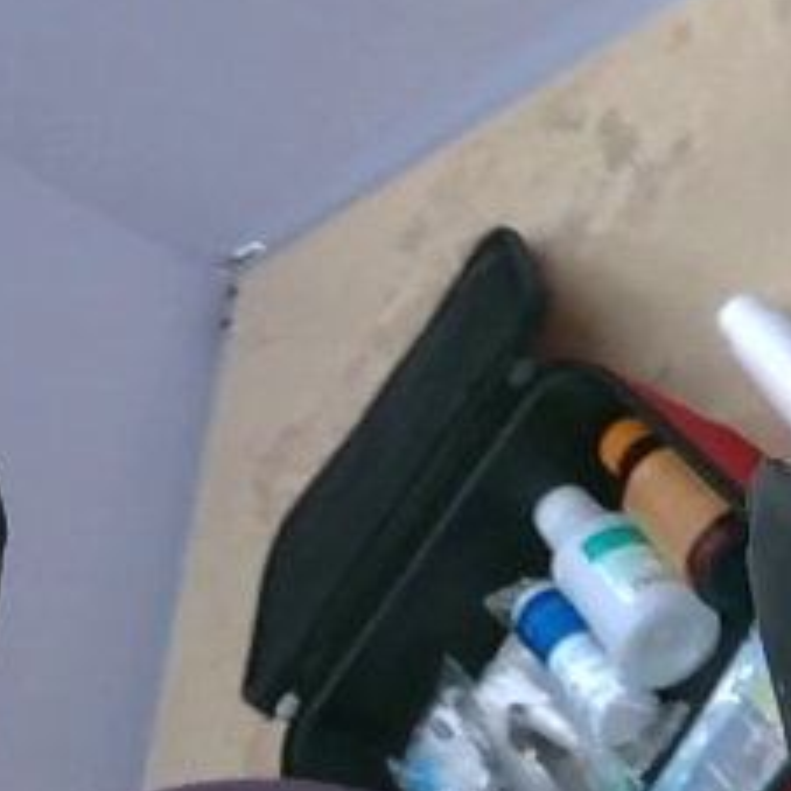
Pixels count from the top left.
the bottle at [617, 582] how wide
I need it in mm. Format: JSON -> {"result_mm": 40}
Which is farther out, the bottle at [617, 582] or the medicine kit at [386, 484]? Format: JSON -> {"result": "medicine kit"}
